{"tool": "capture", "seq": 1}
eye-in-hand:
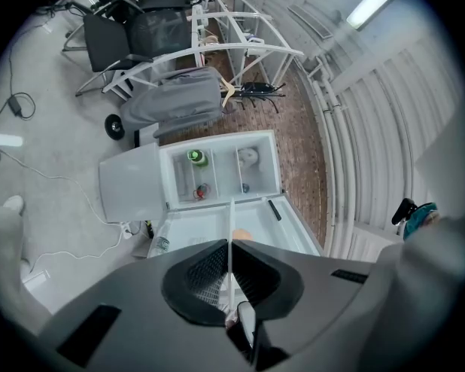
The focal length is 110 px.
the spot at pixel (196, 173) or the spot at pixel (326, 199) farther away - The spot at pixel (326, 199).
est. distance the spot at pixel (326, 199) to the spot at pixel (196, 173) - 1.87 m.
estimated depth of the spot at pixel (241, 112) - 1.28 m.
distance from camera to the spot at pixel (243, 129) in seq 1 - 1.30 m.
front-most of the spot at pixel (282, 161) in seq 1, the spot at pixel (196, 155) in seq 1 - The spot at pixel (196, 155) in seq 1.
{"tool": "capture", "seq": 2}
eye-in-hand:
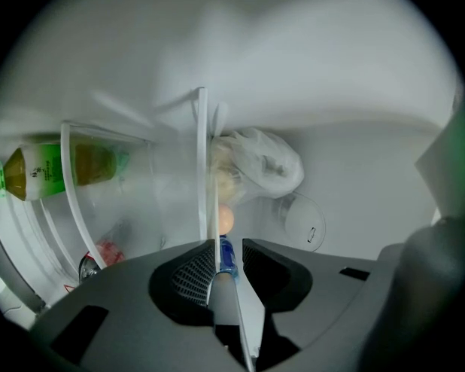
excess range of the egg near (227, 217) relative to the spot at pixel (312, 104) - 0.10 m.
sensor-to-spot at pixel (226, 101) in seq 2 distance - 0.11 m.
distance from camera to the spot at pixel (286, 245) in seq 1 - 0.43 m.
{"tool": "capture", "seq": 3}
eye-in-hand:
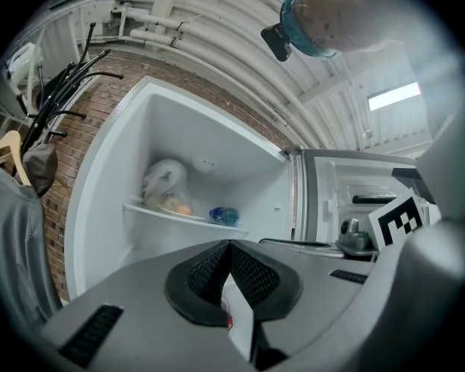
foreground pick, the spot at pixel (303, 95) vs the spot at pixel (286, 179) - The spot at pixel (286, 179).
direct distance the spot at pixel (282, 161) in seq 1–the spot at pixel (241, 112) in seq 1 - 0.80 m.
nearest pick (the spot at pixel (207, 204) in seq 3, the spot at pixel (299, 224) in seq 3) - The spot at pixel (299, 224) in seq 3.
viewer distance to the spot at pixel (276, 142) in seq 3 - 1.43 m.
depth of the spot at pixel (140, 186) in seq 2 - 0.34 m.
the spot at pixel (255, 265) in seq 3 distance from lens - 0.07 m.
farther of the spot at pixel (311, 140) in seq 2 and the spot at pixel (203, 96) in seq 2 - The spot at pixel (311, 140) in seq 2.
